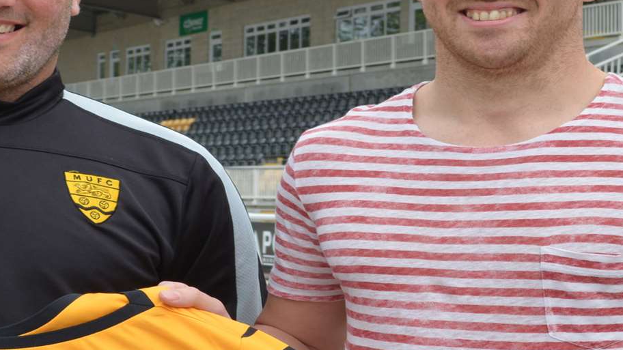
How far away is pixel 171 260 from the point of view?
2.66 metres

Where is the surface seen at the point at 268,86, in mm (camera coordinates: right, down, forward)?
(-1175, -2413, 33386)

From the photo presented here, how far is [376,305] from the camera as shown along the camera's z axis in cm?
228

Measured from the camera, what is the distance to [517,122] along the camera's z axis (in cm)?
224

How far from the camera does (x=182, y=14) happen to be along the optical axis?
41.1 m

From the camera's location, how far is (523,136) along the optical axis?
2232mm

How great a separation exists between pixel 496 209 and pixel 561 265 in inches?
5.8

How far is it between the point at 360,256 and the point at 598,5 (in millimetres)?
23081

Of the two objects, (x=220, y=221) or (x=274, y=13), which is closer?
(x=220, y=221)

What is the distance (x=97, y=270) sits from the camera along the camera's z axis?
2505 millimetres

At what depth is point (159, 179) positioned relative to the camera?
8.63ft

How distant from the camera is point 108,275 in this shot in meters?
2.52

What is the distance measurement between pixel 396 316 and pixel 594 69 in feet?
1.97

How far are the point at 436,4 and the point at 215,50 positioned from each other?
37861mm

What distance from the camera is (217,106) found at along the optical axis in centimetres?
3526

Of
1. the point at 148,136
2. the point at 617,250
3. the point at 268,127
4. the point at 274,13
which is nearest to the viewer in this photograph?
the point at 617,250

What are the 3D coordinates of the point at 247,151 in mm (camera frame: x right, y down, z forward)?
(-1622, -606, 30834)

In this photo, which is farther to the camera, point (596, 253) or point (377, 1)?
point (377, 1)

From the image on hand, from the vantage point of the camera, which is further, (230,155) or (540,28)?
(230,155)

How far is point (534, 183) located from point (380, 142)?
0.99ft

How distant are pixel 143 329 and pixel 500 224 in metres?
0.71

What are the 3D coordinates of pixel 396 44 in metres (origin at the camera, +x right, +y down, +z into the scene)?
(1.98, -3.07, 28.85)

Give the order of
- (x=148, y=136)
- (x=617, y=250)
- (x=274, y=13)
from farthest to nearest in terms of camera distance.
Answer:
(x=274, y=13), (x=148, y=136), (x=617, y=250)
